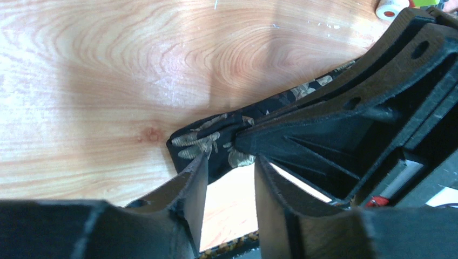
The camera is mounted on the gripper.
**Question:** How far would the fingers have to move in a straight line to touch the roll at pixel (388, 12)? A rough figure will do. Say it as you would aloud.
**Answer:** twenty-four centimetres

